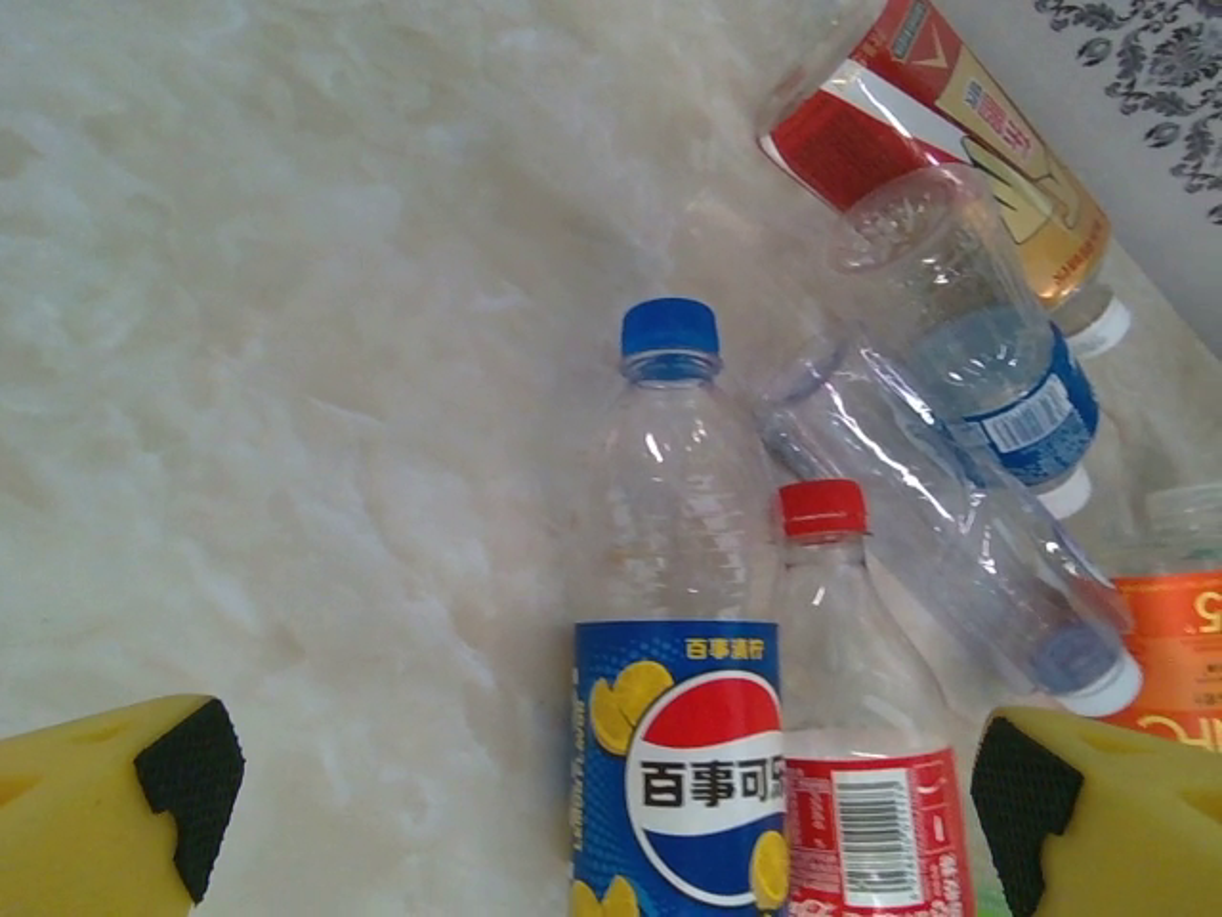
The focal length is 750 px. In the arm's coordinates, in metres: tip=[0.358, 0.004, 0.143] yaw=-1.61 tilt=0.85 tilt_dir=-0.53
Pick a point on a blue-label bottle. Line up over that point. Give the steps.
Blue-label bottle: pixel (678, 747)
Spot straight below the gripper: (376, 701)
Gap right in the picture ~ 0.059 m
Gap up in the picture ~ -0.009 m
Picture right, in the arm's axes = (cos(yaw), sin(yaw)) = (cos(-1.61), sin(-1.61)) = (-0.039, -0.999)
Picture up, in the arm's axes = (-sin(yaw), cos(yaw)) = (0.999, -0.039)
Move = gap right * picture right + gap up * picture up = 0.059 * (-0.039, -0.999) + (-0.009) * (0.999, -0.039) = (-0.011, -0.059) m
New position = tip + move = (0.358, 0.004) + (-0.011, -0.059) = (0.347, -0.055) m
Distance to move = sqrt((-0.011)**2 + (-0.059)**2) = 0.060 m
Lined up before moving (within 0.02 m)? 0.060 >= 0.02, so no
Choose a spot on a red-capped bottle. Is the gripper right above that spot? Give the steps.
Red-capped bottle: pixel (850, 805)
Spot straight below the gripper: (376, 701)
Gap right in the picture ~ 0.114 m
Gap up in the picture ~ -0.026 m
Picture right, in the arm's axes = (cos(yaw), sin(yaw)) = (cos(-1.61), sin(-1.61)) = (-0.039, -0.999)
Picture up, in the arm's axes = (-sin(yaw), cos(yaw)) = (0.999, -0.039)
Move = gap right * picture right + gap up * picture up = 0.114 * (-0.039, -0.999) + (-0.026) * (0.999, -0.039) = (-0.030, -0.113) m
New position = tip + move = (0.358, 0.004) + (-0.030, -0.113) = (0.328, -0.109) m
Distance to move = sqrt((-0.030)**2 + (-0.113)**2) = 0.117 m
Lined up (within 0.02 m)? 0.117 >= 0.02, so no
